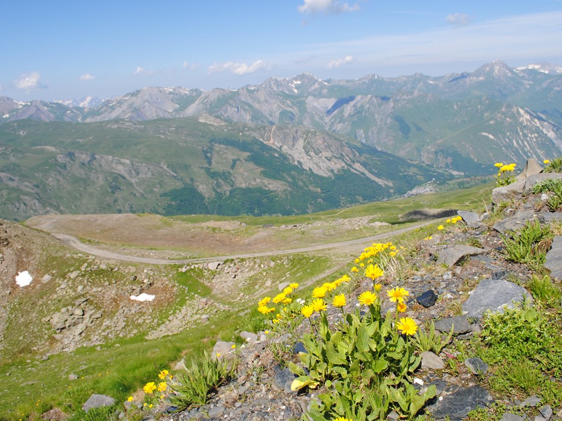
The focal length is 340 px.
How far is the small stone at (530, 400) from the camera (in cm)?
449.6
